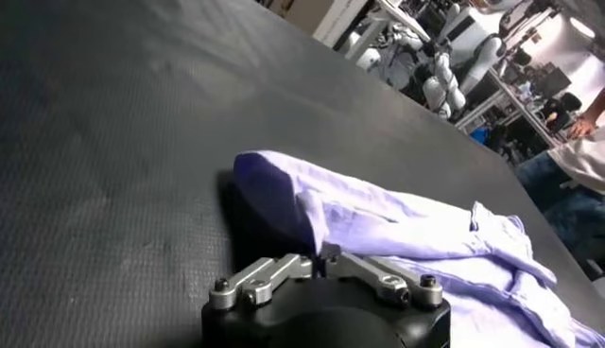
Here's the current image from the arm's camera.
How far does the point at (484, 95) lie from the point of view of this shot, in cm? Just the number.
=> 408.7
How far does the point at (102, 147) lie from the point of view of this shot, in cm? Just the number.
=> 19.8
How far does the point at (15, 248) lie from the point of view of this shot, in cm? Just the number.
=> 14.4
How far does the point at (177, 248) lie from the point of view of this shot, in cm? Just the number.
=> 18.8
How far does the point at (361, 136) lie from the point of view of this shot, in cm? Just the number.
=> 42.8
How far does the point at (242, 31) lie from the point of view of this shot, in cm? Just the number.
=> 39.8
